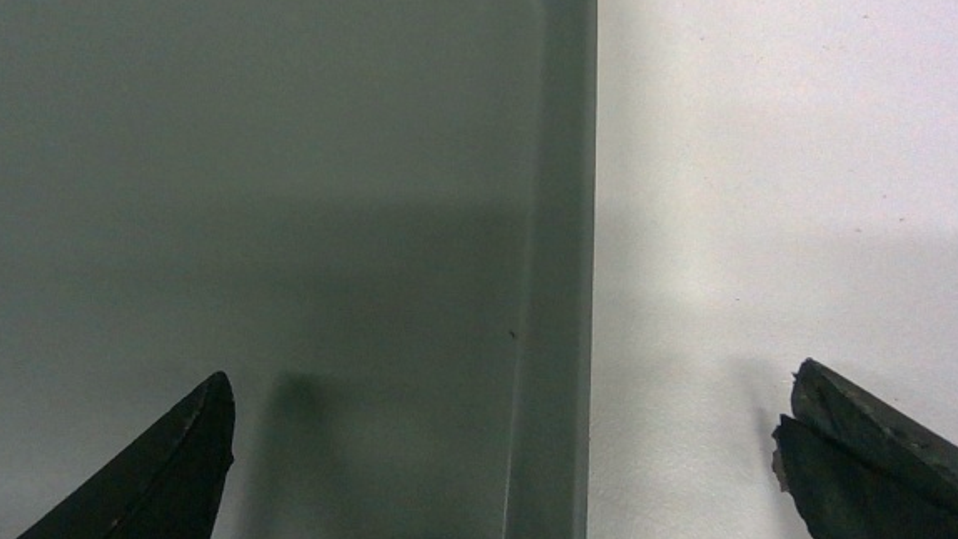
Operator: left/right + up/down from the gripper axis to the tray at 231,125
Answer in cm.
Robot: In gripper coordinates, pointing the fingers straight at the tray at 231,125 calls for a shift of 5.2cm to the left and 2.3cm up.
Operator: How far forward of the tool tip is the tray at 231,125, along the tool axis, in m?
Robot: 0.049m from the fingertips.
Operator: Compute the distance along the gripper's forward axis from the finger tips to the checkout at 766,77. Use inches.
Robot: Roughly 2.3in.
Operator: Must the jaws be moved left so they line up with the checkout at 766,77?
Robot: No
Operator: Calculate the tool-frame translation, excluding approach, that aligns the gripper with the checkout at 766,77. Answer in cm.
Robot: It's 5.5cm to the right and 3.1cm up in the gripper's frame.
